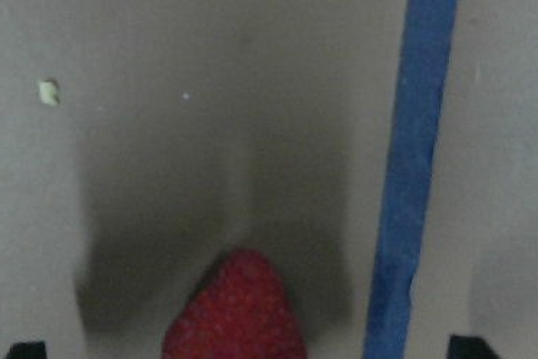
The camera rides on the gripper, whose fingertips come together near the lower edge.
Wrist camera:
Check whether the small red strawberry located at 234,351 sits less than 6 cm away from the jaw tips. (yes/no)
Yes.

